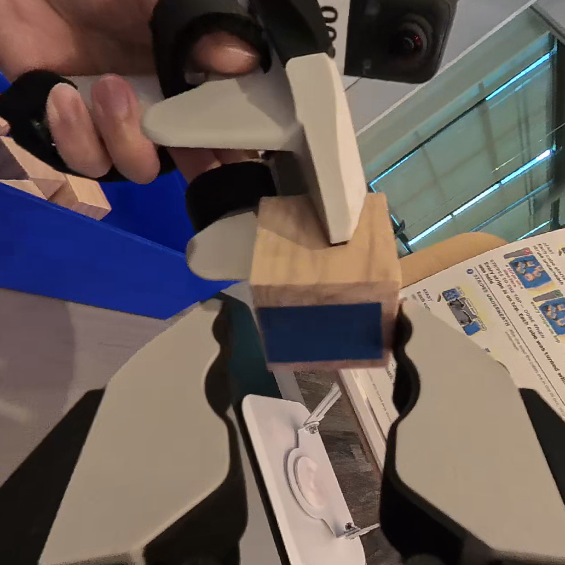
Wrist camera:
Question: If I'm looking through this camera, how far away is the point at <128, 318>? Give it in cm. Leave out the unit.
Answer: 43.5

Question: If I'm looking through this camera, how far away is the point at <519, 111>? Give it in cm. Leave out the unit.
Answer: 449.4

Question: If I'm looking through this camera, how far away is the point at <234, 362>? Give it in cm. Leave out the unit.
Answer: 54.4

